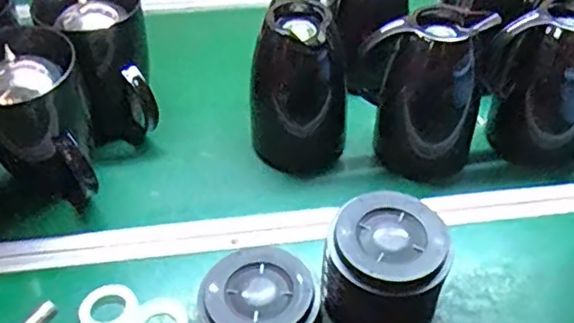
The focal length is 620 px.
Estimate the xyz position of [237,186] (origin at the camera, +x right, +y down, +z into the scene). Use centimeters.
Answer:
(-6.7, 3.4, 83.6)

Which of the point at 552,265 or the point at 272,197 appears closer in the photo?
the point at 552,265

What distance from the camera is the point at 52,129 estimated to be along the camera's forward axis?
29.95 inches

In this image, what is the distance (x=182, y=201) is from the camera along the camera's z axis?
0.811m

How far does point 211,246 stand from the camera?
0.724m

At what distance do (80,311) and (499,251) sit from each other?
18.55 inches

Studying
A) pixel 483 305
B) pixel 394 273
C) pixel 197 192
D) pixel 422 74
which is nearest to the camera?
pixel 394 273

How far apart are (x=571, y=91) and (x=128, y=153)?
57.9cm

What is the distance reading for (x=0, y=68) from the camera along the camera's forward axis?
0.700 metres

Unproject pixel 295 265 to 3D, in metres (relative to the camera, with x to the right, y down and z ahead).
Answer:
(0.009, 0.110, 0.651)

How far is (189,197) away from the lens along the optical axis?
0.814 m

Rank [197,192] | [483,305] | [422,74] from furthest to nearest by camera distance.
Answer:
[197,192], [422,74], [483,305]

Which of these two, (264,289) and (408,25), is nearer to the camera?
(264,289)

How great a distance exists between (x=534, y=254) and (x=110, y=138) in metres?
0.552

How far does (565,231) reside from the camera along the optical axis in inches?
28.78

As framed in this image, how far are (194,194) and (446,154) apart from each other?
33.7 centimetres

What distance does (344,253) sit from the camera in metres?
0.595

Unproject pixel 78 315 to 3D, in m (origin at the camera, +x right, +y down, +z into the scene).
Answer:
(-0.218, 0.161, 0.653)

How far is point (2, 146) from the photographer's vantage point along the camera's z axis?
0.775m

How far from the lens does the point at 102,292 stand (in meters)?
0.679

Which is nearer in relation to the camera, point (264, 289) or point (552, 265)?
point (264, 289)

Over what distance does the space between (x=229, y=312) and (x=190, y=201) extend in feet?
0.783

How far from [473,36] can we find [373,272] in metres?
0.317
